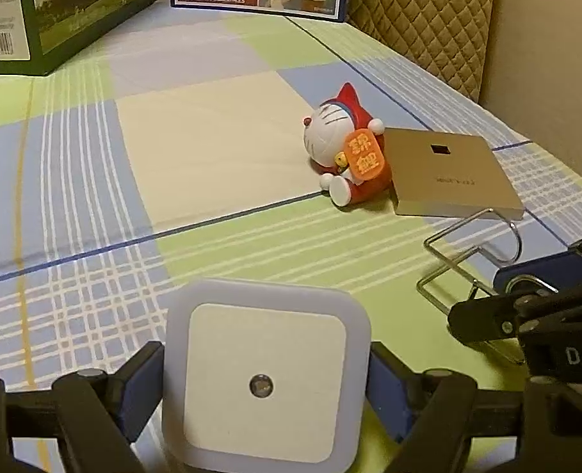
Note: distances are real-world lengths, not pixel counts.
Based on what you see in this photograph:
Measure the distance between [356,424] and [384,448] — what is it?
4.1 cm

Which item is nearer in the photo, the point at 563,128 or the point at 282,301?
the point at 282,301

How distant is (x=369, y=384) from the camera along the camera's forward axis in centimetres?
13.7

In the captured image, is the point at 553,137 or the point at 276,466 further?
the point at 553,137

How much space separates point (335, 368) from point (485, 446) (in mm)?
82

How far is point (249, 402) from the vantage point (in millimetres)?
138

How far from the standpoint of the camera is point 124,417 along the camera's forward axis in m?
0.101

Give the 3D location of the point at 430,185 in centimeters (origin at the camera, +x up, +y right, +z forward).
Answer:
(3.1, 8.7, 28.7)

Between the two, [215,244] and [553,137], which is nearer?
[215,244]

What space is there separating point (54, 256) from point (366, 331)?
17.6 cm

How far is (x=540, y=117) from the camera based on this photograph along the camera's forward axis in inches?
32.71

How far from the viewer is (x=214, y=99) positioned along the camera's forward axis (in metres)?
0.370

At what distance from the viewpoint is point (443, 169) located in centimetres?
30.1

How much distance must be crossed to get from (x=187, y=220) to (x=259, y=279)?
5.9 centimetres

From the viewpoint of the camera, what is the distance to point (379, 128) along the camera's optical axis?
266 mm

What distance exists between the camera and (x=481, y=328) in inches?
7.43

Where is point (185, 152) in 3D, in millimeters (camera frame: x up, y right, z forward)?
(57, -70, 312)

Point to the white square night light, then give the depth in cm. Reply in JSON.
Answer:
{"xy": [266, 388], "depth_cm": 13.9}
